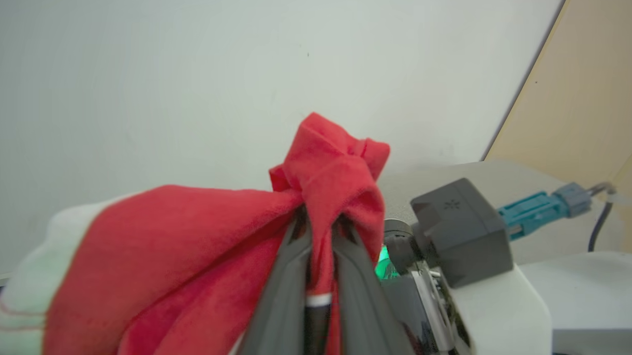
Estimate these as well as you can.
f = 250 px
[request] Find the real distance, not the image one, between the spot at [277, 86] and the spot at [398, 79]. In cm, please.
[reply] Just about 45.6 cm.
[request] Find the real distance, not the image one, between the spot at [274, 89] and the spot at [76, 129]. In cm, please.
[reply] Just about 42.2 cm.
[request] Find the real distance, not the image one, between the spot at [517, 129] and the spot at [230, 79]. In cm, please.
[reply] Just about 125.2 cm.
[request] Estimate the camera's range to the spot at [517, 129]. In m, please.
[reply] The spot at [517, 129] sits about 1.135 m away.
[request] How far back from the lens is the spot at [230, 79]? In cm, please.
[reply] 58.3 cm, roughly.
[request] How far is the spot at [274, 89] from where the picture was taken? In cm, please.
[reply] Somewhere near 65.2 cm.
